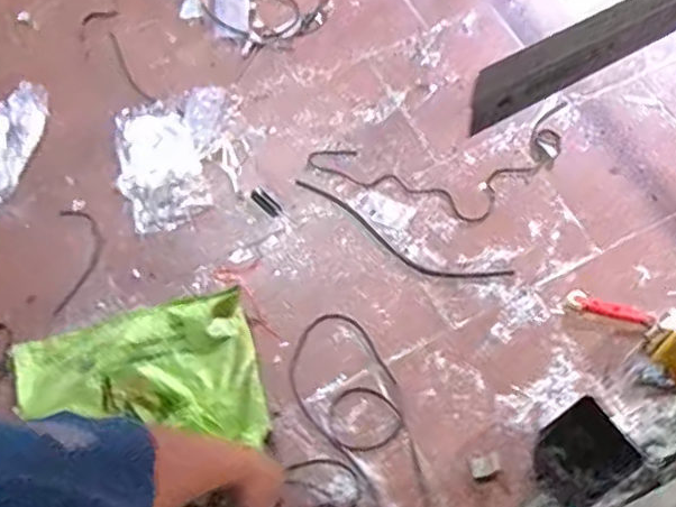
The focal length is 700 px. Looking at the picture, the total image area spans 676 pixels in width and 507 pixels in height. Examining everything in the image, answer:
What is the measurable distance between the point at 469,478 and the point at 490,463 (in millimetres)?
49

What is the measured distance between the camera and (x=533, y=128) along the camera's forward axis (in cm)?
171.9

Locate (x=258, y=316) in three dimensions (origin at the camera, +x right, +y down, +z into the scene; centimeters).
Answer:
(-16.4, 13.6, 153.1)

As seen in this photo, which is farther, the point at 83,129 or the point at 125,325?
the point at 83,129

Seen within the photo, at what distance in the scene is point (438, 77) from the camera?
1840mm

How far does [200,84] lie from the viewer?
1.875 m

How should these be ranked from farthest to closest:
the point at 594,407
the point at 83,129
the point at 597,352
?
1. the point at 83,129
2. the point at 597,352
3. the point at 594,407

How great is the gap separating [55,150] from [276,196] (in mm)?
544

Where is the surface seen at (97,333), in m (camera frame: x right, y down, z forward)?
(-0.491, 0.167, 1.536)

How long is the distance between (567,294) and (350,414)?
540 mm

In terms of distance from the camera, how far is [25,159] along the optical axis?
178.0 cm

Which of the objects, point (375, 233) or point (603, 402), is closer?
point (603, 402)

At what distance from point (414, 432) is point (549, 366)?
1.043 ft

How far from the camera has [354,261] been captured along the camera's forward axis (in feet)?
5.236

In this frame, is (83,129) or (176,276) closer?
(176,276)

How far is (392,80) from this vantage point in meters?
1.833

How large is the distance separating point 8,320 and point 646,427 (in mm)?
1372

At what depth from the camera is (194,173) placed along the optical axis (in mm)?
1747

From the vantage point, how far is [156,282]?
1.617 meters

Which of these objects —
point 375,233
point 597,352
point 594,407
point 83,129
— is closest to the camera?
point 594,407

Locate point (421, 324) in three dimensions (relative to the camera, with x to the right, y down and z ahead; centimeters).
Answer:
(18.4, 15.6, 151.2)

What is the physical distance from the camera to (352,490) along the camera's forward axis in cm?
136.2

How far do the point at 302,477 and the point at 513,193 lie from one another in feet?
2.632
